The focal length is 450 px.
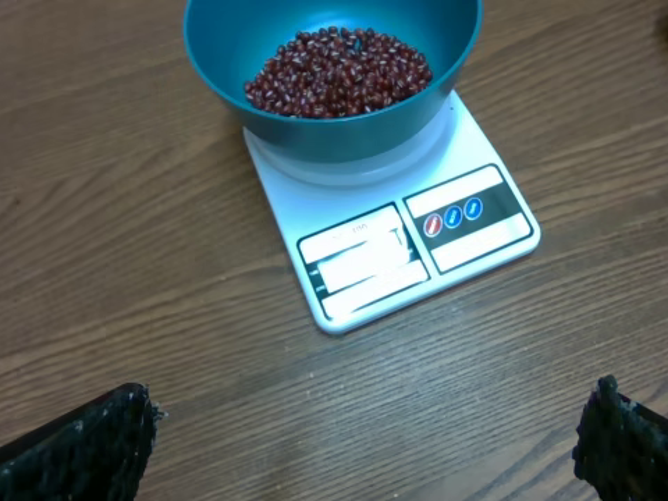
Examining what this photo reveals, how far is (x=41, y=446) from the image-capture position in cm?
7.0

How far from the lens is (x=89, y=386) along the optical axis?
288 mm

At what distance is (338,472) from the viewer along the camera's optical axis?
248mm

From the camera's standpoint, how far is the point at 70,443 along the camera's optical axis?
2.92 inches

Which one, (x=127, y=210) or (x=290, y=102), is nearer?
(x=290, y=102)

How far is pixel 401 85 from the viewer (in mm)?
290

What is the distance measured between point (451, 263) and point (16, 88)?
0.393 meters

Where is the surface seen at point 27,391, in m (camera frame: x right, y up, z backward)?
(-0.186, -0.086, -0.291)

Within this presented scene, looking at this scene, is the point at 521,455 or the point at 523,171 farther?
the point at 523,171

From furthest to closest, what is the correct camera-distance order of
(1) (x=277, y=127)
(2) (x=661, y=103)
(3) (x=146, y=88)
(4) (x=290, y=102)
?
(3) (x=146, y=88) > (2) (x=661, y=103) > (4) (x=290, y=102) > (1) (x=277, y=127)

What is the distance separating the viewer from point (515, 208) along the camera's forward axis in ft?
0.922

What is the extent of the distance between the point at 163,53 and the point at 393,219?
0.266 meters

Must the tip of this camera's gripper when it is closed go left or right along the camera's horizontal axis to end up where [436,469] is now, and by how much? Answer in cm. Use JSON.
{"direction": "right", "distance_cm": 4.8}

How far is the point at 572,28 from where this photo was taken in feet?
1.196

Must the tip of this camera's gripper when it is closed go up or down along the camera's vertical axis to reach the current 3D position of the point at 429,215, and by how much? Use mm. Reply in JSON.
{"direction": "up", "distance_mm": 57}

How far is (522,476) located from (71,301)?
0.299m

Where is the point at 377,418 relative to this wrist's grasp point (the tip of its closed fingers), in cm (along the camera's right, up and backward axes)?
(1.8, -6.2, -16.2)

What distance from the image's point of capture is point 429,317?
0.910ft

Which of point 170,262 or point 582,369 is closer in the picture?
point 582,369

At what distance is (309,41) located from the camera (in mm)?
326

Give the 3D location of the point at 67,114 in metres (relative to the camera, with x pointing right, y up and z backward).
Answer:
(-0.215, 0.110, -0.386)

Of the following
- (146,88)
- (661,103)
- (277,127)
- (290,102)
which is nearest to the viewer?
(277,127)

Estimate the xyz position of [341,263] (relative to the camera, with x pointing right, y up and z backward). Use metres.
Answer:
(0.005, -0.008, -0.280)

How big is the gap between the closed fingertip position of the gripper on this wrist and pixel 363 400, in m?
0.176

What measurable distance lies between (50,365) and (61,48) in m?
0.288

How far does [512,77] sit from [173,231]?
0.934ft

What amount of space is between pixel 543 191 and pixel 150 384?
285 mm
